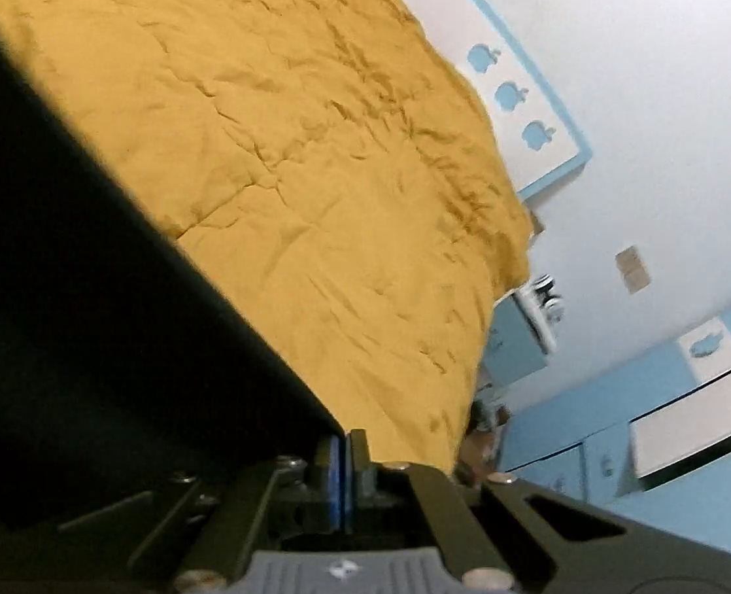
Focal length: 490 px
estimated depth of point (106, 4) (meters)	0.441
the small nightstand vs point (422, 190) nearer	point (422, 190)
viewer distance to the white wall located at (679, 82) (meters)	1.439
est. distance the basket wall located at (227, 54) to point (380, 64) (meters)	not in view
